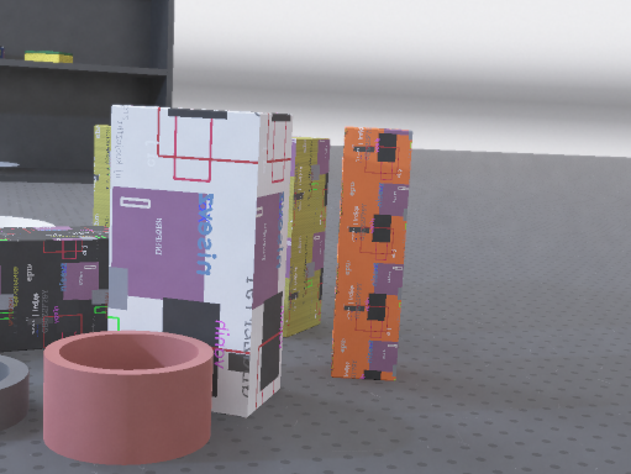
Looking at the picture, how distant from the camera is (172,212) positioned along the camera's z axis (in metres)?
0.537

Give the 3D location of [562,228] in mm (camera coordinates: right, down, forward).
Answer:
(445, -14, 1634)

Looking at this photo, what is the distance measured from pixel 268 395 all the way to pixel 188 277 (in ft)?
0.320

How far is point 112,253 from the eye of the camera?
0.551 m

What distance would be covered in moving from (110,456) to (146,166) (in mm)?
174

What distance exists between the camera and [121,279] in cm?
55.2

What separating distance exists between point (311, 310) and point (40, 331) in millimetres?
229

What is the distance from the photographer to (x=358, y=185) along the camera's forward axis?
614 millimetres

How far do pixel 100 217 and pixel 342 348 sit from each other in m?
0.295

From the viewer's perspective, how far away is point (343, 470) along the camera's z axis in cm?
46.7

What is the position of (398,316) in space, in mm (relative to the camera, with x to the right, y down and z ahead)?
(57, 55, 626)

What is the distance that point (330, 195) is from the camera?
2.059 m

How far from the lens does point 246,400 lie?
0.538m

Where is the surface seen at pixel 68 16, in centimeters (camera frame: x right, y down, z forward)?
(-60.3, -53.8, 221.3)

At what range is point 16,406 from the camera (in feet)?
1.666

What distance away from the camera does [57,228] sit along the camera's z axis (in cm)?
71.5

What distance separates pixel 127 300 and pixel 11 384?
0.282 feet
